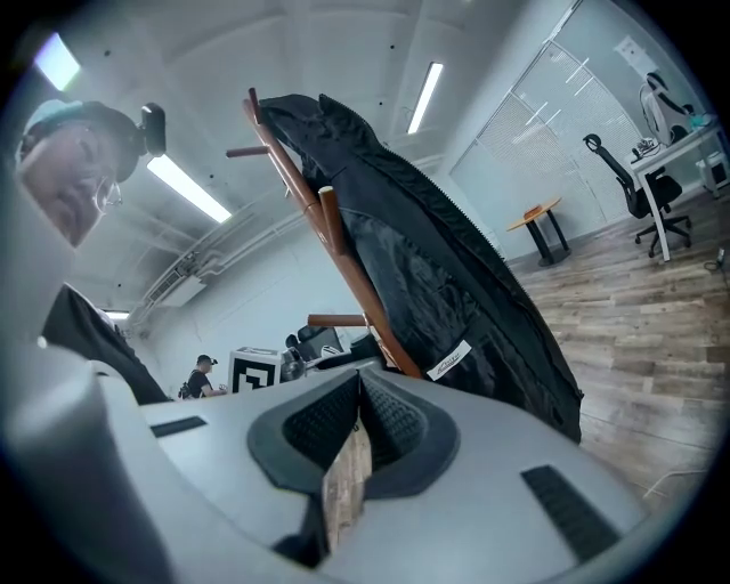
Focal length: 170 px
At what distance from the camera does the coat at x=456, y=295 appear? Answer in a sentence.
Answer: The coat at x=456, y=295 is at a depth of 17 centimeters.
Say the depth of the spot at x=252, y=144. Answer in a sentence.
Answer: In camera coordinates, the spot at x=252, y=144 has a depth of 177 centimeters.
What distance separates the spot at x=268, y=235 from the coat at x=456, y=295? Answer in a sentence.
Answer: The distance of the spot at x=268, y=235 from the coat at x=456, y=295 is about 318 centimeters.
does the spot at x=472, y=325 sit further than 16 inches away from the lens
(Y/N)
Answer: N.
